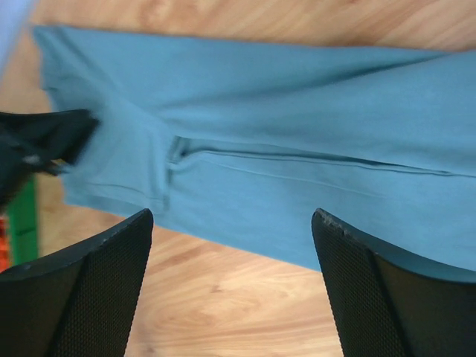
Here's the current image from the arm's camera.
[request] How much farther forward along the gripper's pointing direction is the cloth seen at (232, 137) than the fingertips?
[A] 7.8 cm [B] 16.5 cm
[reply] B
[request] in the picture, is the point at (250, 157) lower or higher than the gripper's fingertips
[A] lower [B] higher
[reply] B
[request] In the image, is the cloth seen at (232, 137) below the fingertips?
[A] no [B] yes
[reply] A
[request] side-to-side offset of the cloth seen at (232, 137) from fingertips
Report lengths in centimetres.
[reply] left by 0.2 cm
